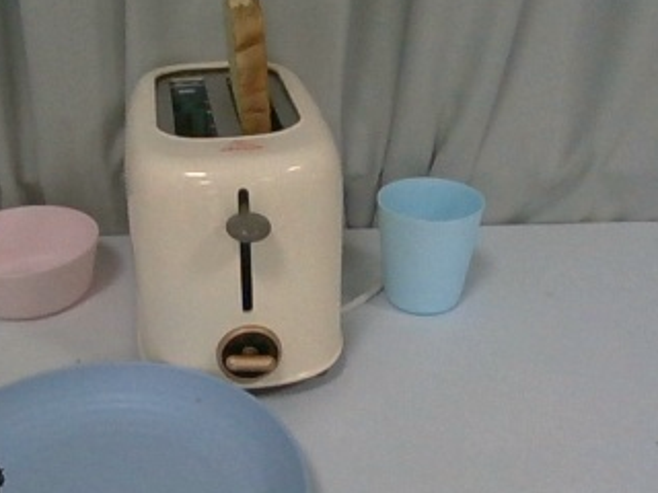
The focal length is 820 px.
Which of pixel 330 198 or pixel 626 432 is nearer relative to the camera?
pixel 330 198

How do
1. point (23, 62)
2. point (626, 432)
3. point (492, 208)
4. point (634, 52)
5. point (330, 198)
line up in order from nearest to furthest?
point (330, 198), point (626, 432), point (23, 62), point (634, 52), point (492, 208)

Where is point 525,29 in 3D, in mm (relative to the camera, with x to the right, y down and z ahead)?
(149, -166, 656)

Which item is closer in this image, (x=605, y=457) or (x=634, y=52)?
(x=605, y=457)

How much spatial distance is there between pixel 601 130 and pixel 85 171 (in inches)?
16.91

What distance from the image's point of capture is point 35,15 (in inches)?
23.16

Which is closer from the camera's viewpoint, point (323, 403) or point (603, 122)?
point (323, 403)

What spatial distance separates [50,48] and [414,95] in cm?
28.4

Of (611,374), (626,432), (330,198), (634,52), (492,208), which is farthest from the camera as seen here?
(492,208)

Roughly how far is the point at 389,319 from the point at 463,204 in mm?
107

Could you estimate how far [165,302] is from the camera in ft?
1.59

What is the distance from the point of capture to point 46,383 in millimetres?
489

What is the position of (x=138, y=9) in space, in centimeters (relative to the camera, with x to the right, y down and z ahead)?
(-14.1, -17.6, 60.0)

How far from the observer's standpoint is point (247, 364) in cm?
49.2

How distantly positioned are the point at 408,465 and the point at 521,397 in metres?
0.10

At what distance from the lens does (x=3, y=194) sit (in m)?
0.67

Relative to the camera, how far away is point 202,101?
0.56 meters

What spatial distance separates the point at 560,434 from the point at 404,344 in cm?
12.4

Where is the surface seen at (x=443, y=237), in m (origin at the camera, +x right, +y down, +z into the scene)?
(0.078, -0.006, 0.587)

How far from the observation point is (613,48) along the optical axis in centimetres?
67.6

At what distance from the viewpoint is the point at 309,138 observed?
0.49 metres

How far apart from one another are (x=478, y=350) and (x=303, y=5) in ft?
0.92

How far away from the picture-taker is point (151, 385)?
1.639 feet
